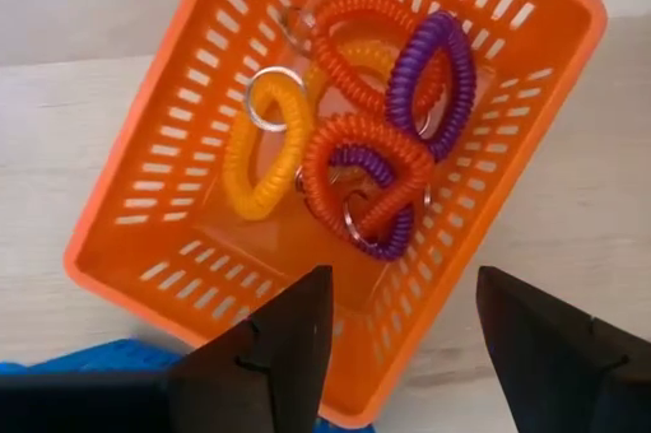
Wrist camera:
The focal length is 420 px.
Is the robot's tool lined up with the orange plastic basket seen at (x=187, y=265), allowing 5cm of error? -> No
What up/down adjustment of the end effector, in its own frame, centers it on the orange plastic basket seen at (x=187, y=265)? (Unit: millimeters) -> Down 21mm
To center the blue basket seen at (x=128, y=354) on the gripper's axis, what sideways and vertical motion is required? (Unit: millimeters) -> Left 116mm, down 64mm
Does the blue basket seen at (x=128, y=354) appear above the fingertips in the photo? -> No
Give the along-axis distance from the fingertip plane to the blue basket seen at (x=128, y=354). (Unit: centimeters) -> About 4.9cm
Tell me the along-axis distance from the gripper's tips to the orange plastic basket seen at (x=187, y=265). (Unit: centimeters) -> About 5.0cm
